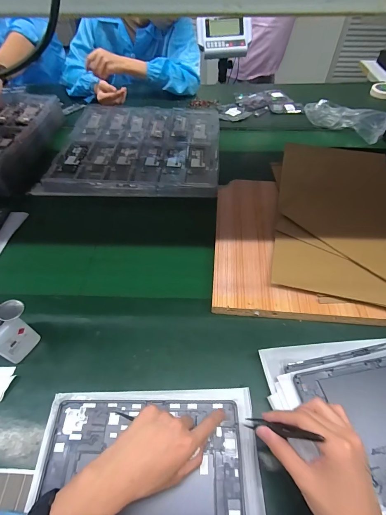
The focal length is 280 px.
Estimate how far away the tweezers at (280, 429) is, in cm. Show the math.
Edge pixels: (244, 422), (324, 440)
Actual span across the view ≈ 8.9 cm
Apparent span = √((324 − 244)² + (440 − 422)²) = 82 px
Distance from the camera = focal length × actual span / apparent span = 280 × 8.9 / 82 = 30.4 cm
